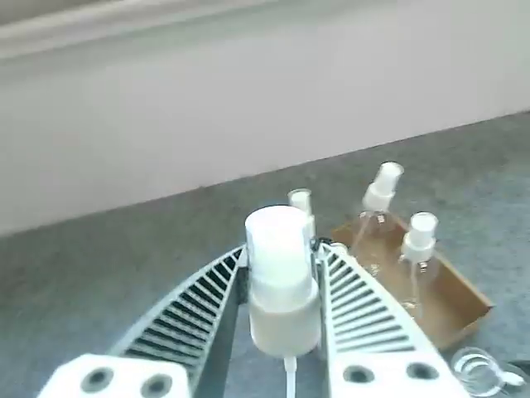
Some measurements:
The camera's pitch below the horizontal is 45 degrees.
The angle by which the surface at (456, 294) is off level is 85 degrees.
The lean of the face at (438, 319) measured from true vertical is 89 degrees.
